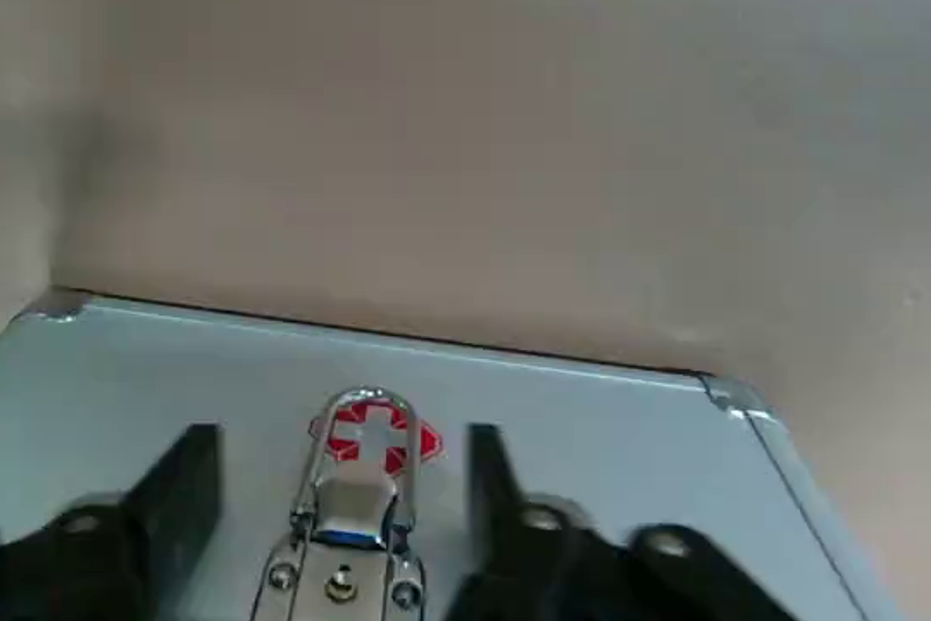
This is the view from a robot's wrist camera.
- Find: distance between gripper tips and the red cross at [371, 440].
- Approx. 1.3 cm
